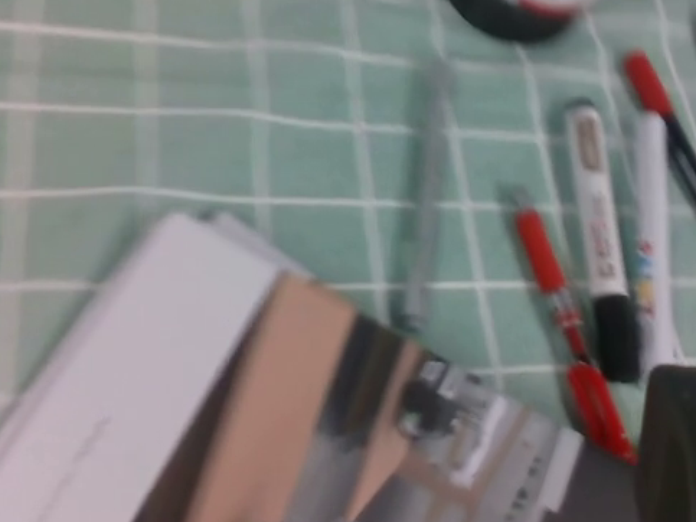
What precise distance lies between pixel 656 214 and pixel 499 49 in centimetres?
11.5

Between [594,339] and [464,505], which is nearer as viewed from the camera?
[464,505]

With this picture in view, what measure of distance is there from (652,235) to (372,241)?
0.135 meters

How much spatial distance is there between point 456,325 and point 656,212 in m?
0.121

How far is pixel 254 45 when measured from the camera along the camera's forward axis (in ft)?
1.307

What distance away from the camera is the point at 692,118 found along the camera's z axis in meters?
0.458

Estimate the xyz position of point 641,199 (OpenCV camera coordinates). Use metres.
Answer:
(0.140, -0.029, 0.413)

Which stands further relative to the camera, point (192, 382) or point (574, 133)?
point (574, 133)

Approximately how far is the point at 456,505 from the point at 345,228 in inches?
4.76

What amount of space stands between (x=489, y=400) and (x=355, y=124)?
0.139 m

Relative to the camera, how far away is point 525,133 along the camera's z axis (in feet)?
1.385

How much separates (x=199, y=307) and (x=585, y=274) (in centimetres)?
17.8

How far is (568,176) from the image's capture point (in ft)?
1.370

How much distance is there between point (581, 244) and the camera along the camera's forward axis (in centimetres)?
40.2

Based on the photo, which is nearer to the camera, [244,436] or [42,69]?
[244,436]

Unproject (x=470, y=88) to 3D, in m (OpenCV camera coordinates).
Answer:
(0.060, -0.085, 0.424)

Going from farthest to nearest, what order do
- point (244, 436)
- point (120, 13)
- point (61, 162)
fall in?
1. point (120, 13)
2. point (61, 162)
3. point (244, 436)

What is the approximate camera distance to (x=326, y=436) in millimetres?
318

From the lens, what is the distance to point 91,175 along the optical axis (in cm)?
34.6

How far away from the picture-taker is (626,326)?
1.226 ft

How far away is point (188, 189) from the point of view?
1.166 ft

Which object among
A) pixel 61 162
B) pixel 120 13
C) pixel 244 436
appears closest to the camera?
pixel 244 436

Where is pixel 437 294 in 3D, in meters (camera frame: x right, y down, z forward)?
(0.038, 0.014, 0.368)
